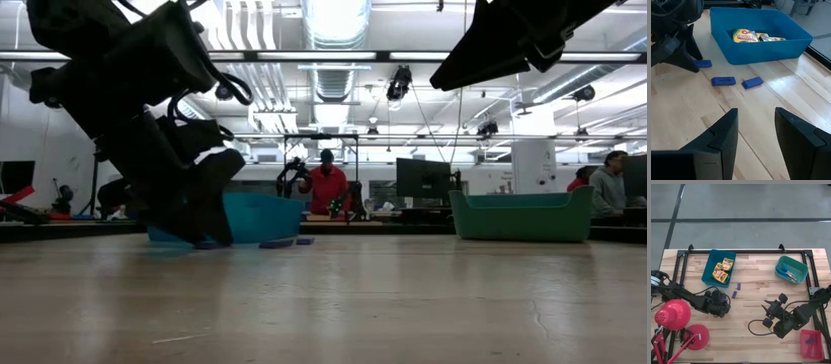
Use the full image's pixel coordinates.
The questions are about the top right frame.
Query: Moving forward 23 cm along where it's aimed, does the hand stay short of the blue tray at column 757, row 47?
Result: Yes
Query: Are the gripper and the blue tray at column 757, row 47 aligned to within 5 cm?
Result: Yes
